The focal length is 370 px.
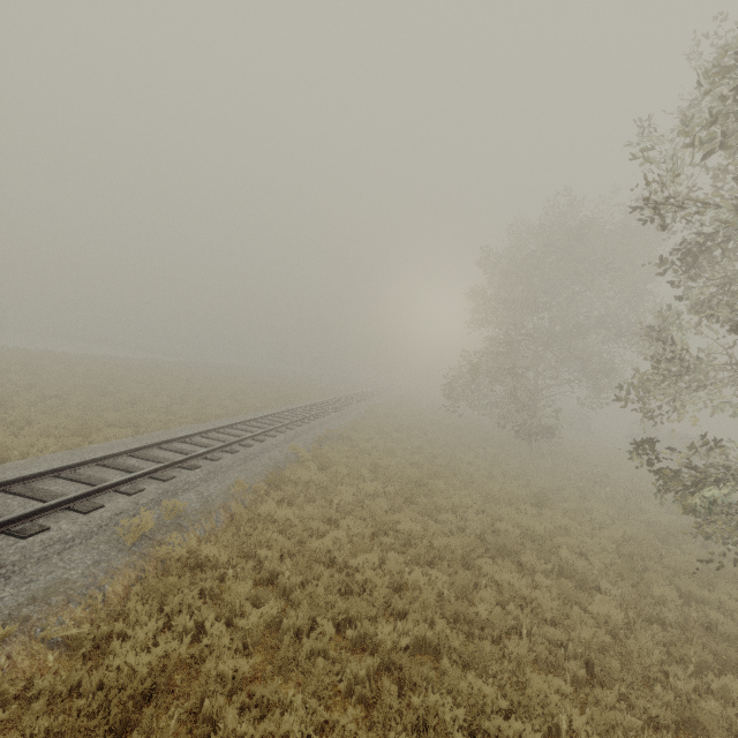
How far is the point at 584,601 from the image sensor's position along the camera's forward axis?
7.68m

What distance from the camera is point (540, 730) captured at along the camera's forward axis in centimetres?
469

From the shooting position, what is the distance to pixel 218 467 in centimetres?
1099

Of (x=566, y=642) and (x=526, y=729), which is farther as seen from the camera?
(x=566, y=642)

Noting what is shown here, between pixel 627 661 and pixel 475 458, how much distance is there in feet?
42.2

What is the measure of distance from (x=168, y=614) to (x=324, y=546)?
3.22m

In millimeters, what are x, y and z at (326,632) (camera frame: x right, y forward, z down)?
(-634, 5559, 3969)

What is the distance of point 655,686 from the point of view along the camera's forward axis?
577 cm

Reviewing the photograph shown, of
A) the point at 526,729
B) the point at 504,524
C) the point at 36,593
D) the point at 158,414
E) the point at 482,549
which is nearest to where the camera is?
the point at 526,729

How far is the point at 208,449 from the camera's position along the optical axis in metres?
11.7

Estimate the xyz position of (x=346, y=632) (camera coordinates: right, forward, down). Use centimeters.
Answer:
(-35, 575, 411)

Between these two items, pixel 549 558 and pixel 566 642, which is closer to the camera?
pixel 566 642

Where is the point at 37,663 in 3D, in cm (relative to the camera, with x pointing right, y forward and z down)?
(-404, 450, 359)

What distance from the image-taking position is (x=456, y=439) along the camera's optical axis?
82.5 ft

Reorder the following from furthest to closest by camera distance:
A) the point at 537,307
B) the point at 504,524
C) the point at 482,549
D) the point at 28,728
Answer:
the point at 537,307
the point at 504,524
the point at 482,549
the point at 28,728

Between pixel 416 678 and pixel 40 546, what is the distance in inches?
243

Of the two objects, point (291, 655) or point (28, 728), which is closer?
point (28, 728)

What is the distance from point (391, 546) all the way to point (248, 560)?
3.47 m

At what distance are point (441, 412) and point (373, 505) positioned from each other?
31.6m

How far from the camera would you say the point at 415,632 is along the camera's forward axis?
5.91m
